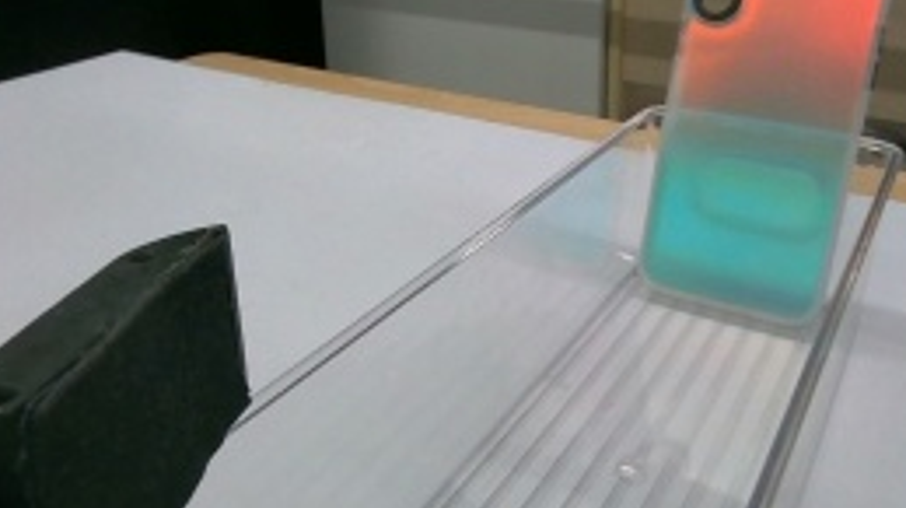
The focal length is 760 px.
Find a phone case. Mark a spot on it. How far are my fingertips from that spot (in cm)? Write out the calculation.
Where the fingertips would meet: pixel (582, 249), depth ≈ 11.2 cm
Phone case: pixel (774, 117), depth ≈ 28.8 cm
Forward = object depth - fingertip depth = 28.8 - 11.2 = 17.6 cm
Right of the fingertips ≈ 8.7 cm
Down from the fingertips ≈ -4.0 cm
Distance = √(forward² + right² + down²) = √(17.6² + 8.7² + (-4.0)²) = 20.0 cm
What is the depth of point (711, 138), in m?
0.30
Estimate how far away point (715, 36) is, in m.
0.29
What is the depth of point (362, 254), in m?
0.36
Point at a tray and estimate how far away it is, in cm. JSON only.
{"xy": [606, 471], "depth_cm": 23.2}
